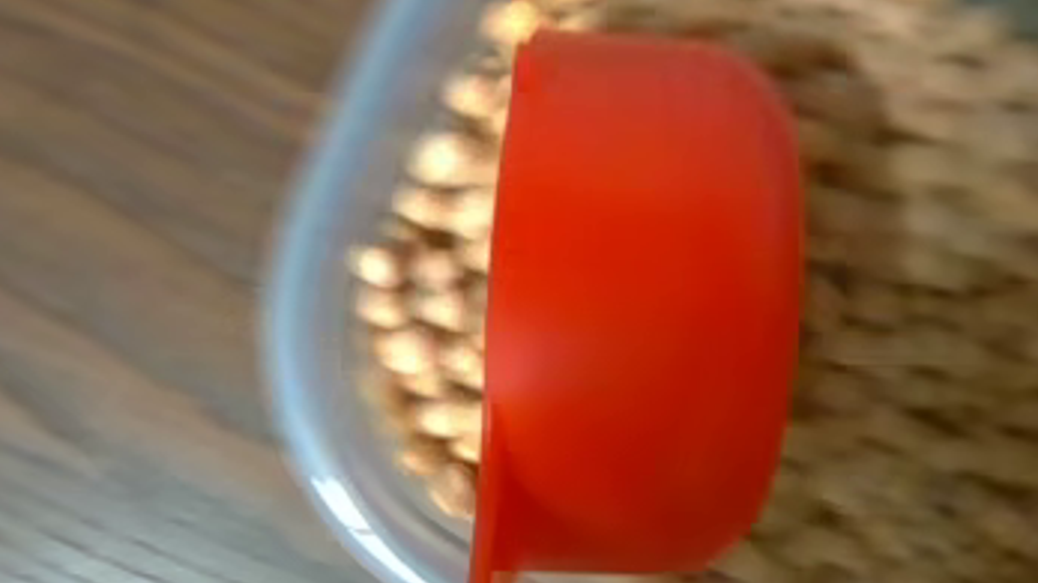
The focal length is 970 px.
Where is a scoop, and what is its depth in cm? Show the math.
Position in the image: (647, 231)
Edge pixels: (485, 402), (781, 424)
Apparent span = √((781 − 485)² + (424 − 402)²) = 297 px
Physical span ≈ 3.1 cm
Distance from the camera = focal length × physical span ÷ apparent span = 970 × 3.1 ÷ 297 = 10.1 cm
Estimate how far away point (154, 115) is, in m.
0.192
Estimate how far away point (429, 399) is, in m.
0.133
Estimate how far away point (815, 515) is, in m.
0.148
